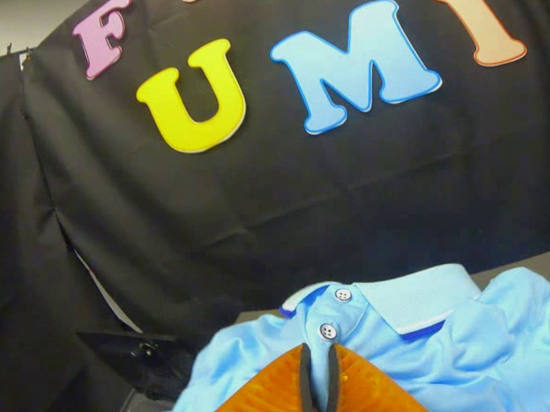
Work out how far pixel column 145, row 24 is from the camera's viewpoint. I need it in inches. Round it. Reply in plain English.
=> The distance between the lens and pixel column 145, row 24 is 30 in.
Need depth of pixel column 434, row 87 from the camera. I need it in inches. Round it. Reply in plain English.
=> From the look of it, pixel column 434, row 87 is 23 in from the camera.
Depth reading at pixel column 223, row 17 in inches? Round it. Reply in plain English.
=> The image puts pixel column 223, row 17 at a depth of 28 in.
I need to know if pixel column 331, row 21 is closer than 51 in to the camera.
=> yes
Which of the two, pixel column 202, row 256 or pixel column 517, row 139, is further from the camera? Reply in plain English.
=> Out of pixel column 202, row 256 and pixel column 517, row 139, the one further from the camera is pixel column 202, row 256.
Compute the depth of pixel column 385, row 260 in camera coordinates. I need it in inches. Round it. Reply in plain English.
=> Seen from the camera, pixel column 385, row 260 lies at a depth of 31 in.
